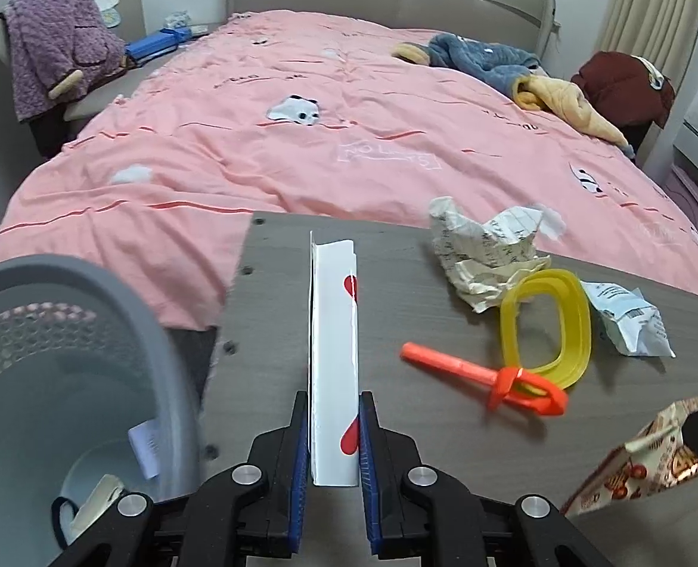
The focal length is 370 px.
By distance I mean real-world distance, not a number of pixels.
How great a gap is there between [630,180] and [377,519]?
0.89m

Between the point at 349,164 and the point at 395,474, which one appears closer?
the point at 395,474

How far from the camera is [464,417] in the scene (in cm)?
18.3

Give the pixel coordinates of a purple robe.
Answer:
[49, 52]

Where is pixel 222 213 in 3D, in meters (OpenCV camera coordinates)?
(-0.140, -0.080, 0.387)

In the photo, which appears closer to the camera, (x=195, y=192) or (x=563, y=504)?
(x=563, y=504)

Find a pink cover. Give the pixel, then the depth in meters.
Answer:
[331, 124], 0.552 meters

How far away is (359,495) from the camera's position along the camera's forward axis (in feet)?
0.49

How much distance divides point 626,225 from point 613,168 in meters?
0.24

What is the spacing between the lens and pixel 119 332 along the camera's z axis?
0.19m

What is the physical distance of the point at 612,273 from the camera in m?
0.30

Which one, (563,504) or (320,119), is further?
(320,119)

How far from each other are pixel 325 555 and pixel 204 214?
354 millimetres

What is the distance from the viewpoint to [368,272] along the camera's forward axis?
24.2 cm

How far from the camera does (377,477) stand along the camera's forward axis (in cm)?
7.6

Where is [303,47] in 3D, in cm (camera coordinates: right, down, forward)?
(-12.9, -72.6, 95.1)

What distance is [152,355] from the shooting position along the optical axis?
15.6 centimetres

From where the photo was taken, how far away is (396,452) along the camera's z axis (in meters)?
0.09

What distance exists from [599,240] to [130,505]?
1.914ft
